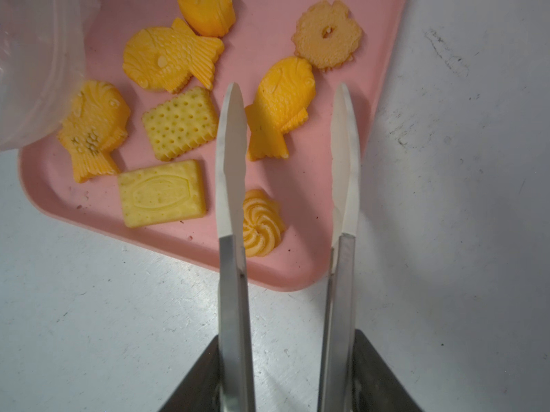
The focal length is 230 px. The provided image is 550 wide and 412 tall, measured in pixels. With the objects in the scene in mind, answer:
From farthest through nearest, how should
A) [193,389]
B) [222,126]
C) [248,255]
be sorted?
1. [248,255]
2. [222,126]
3. [193,389]

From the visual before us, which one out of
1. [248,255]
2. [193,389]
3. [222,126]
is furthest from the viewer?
[248,255]

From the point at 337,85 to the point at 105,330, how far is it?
227mm

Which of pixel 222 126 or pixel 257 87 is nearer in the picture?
pixel 222 126

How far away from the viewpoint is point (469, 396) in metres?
0.144

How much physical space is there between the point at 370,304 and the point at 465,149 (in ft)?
0.375

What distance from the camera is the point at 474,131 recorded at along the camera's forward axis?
0.156 meters

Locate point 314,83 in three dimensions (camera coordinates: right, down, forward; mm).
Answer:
(25, -70, 146)

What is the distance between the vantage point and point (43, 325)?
0.163 metres

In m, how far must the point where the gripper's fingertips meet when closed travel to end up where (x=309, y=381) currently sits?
0.078

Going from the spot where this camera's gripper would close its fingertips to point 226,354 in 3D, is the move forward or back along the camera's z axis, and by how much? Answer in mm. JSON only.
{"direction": "back", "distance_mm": 21}

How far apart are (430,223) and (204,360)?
152 mm

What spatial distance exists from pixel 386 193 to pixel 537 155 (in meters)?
0.099

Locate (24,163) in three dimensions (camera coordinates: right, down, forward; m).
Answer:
(-0.177, -0.028, 0.161)

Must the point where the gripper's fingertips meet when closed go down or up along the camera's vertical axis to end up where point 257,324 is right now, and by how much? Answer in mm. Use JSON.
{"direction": "down", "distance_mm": 20}

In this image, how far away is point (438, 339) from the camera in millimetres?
147

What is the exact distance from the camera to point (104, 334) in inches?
6.32

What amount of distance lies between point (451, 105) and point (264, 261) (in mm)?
157

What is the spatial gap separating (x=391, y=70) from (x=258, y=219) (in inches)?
5.08

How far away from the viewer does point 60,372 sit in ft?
0.527

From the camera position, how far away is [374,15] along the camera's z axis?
0.159 meters

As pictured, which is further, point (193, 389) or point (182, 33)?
point (182, 33)

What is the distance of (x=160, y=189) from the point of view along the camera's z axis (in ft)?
0.489

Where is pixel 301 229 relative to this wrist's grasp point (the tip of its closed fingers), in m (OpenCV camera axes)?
(0.015, -0.039, 0.059)

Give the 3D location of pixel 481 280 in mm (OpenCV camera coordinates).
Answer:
(133, 45, 149)

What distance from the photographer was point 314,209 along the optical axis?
0.152 m
